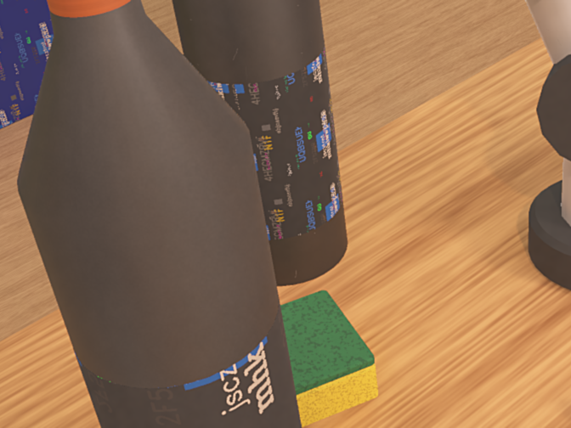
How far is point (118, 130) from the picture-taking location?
0.32 metres

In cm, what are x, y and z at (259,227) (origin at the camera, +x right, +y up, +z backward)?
(-1.0, -0.5, -36.6)

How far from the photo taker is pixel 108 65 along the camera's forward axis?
0.32 metres

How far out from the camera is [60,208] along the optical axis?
0.33 metres

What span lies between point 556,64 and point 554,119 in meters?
0.03

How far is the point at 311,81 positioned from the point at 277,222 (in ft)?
0.32

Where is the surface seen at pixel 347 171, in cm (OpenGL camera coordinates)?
(4.9, 3.3, -75.7)

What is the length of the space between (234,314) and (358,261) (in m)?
0.31

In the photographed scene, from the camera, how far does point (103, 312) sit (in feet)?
1.14

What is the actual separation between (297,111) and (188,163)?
0.26 meters

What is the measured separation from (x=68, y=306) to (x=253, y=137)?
0.808 feet

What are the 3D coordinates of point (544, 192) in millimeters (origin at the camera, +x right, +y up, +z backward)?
(173, 14, -641)

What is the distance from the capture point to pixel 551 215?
0.62m

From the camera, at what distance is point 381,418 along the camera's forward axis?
0.55 metres

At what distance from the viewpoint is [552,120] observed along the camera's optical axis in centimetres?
55.0

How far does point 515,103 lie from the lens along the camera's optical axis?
31.88 inches

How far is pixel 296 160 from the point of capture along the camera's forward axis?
59.9cm

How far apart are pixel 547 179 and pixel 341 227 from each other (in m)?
0.17
